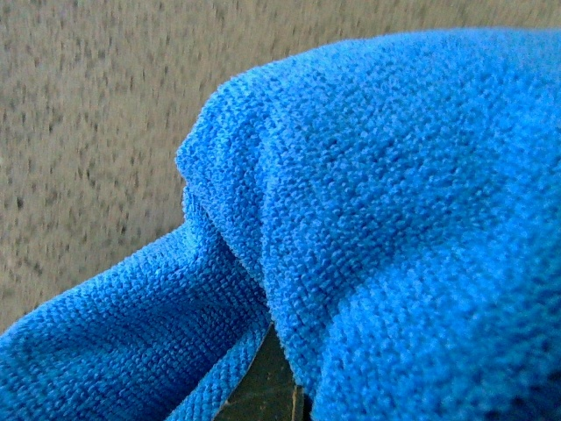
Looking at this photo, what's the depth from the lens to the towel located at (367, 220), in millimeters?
Around 60 mm.
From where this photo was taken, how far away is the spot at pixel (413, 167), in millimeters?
I'd estimate 60 mm.
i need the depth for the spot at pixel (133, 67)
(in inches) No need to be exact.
Roughly 5 in from the viewpoint.
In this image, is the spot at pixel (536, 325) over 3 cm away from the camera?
yes
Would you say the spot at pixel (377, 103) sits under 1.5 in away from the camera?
no
